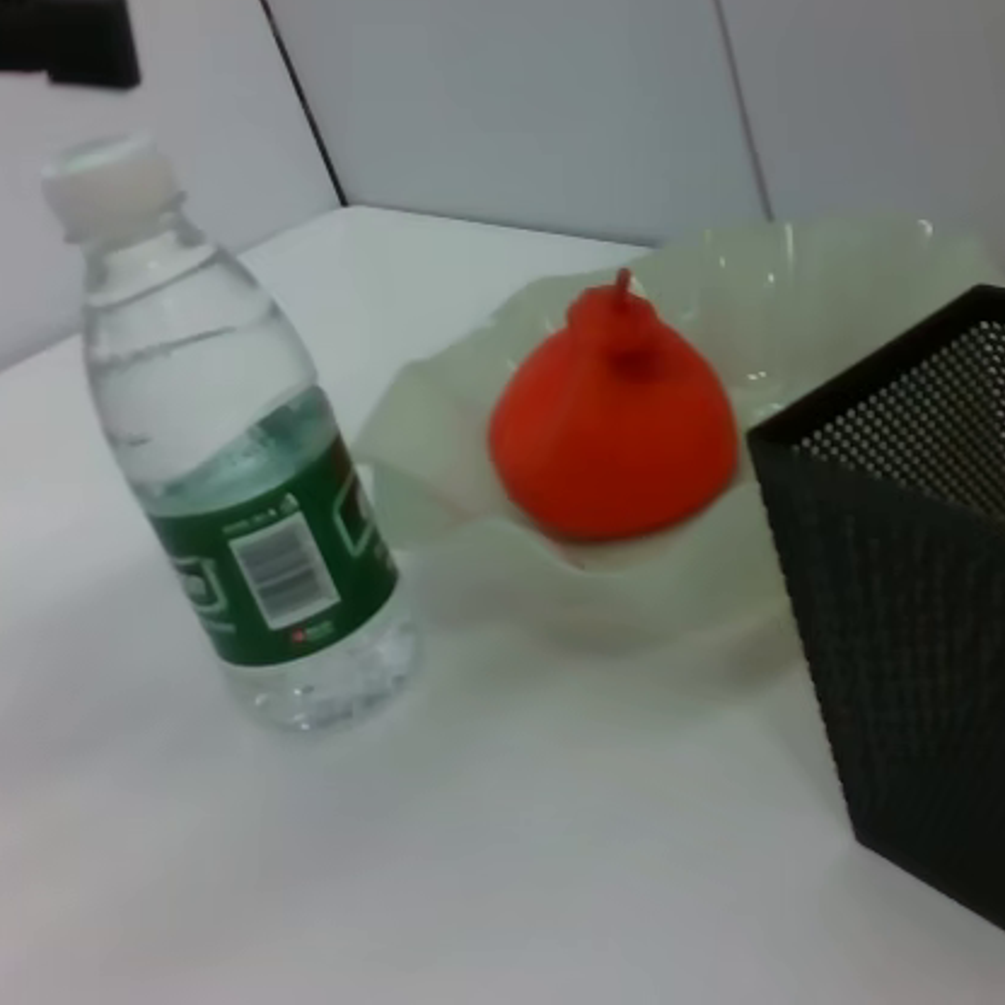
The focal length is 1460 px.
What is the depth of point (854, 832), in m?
0.34
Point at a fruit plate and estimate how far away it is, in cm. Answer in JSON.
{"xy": [781, 305], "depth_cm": 54.3}
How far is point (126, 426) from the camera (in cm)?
40.0
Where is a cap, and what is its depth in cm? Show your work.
Position in the image: (105, 184)
Endpoints: (51, 206), (170, 166)
Span in the image = √((170 - 51)² + (206 - 166)²) = 126 px
Actual span ≈ 3.1 cm
Depth = focal length × actual span / span in the image = 1460 × 3.1 / 126 = 35.9 cm
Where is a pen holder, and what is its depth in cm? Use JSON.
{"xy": [955, 593], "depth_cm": 25.9}
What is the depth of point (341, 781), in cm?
41.9
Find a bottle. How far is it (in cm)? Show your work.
Position in the image: (201, 378)
Endpoints: (82, 145), (363, 712)
Span in the image = √((363 - 82)² + (712 - 145)²) = 633 px
Actual span ≈ 18.0 cm
Depth = focal length × actual span / span in the image = 1460 × 18.0 / 633 = 41.5 cm
